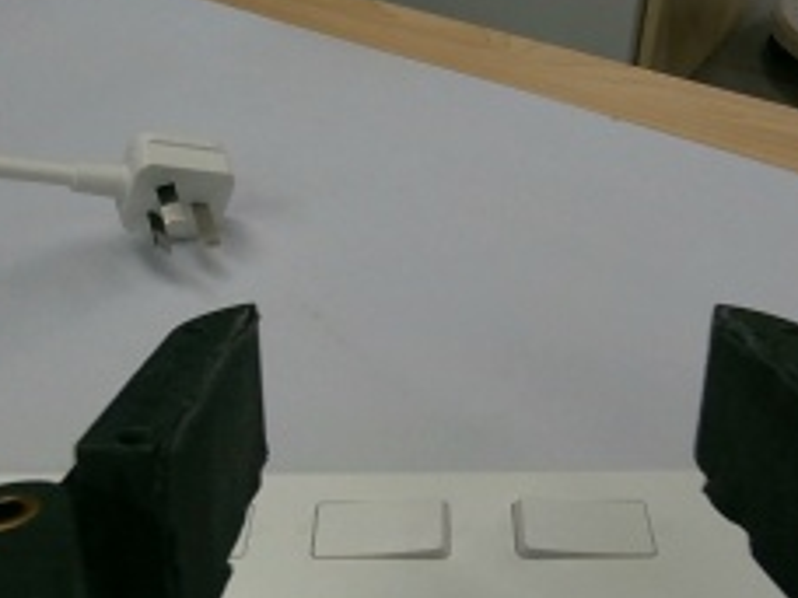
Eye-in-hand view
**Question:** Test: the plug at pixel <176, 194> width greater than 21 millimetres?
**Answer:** yes

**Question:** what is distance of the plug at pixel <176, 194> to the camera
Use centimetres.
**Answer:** 26.3

